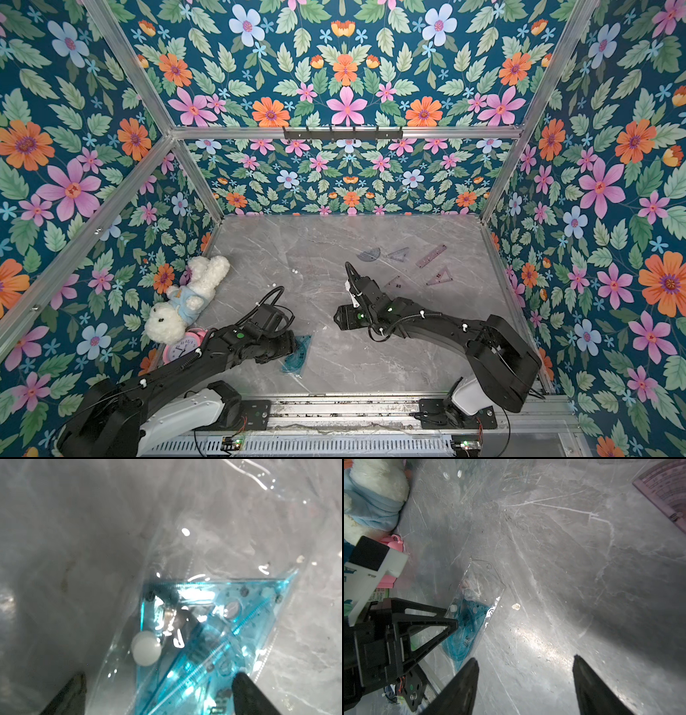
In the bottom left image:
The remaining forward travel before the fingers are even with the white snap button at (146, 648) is 0.7 centimeters.
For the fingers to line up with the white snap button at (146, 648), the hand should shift 0.8 centimeters left.
